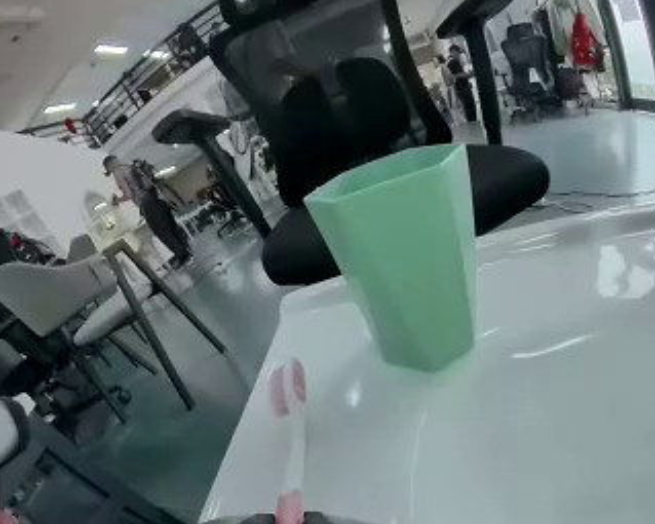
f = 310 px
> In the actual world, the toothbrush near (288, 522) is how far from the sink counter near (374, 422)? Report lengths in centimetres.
6.2 cm
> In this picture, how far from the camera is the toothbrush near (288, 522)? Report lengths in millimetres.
76 mm
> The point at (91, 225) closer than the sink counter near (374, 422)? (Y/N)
N
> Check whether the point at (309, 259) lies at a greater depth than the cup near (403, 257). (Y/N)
Y
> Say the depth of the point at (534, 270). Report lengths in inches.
7.1 in
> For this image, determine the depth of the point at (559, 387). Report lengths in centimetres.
10.7 cm
